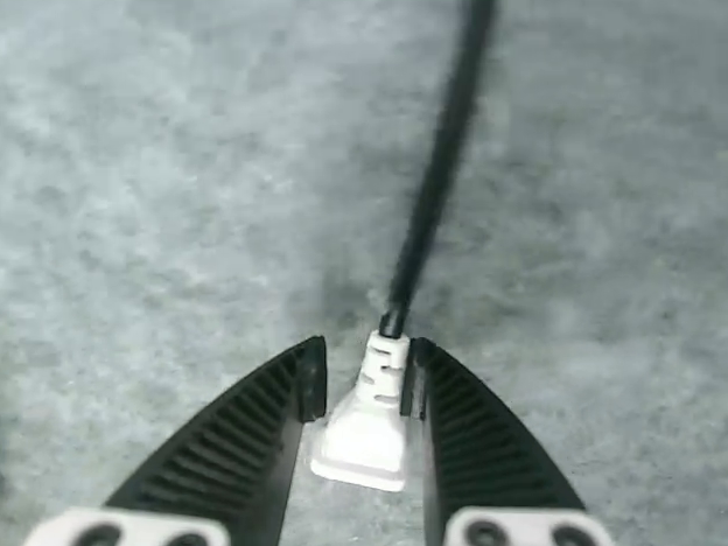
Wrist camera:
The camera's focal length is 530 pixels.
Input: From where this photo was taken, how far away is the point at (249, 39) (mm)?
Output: 115 millimetres
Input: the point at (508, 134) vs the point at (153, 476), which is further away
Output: the point at (508, 134)
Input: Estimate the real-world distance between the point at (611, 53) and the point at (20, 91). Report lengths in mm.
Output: 132 millimetres
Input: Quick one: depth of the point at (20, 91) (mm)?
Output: 123 millimetres
